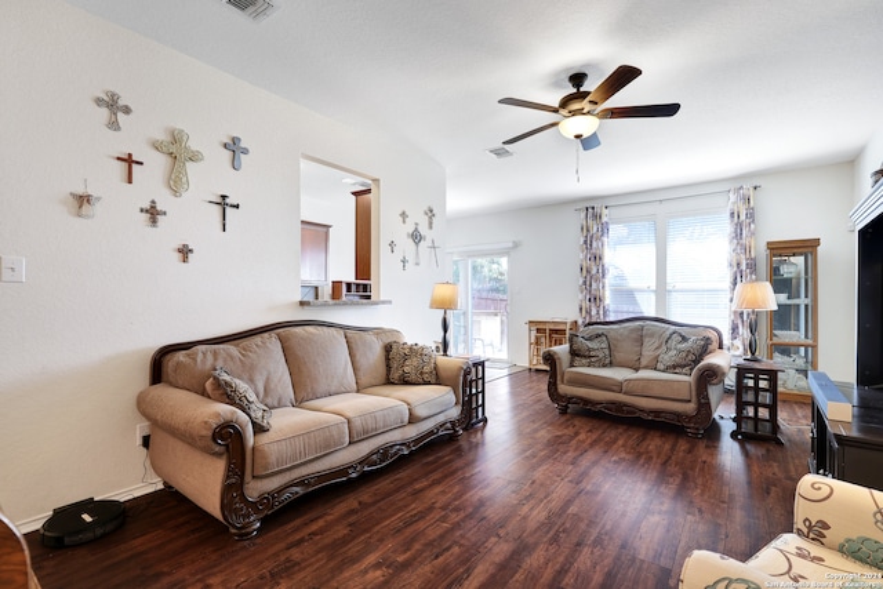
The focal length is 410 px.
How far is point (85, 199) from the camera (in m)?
2.309
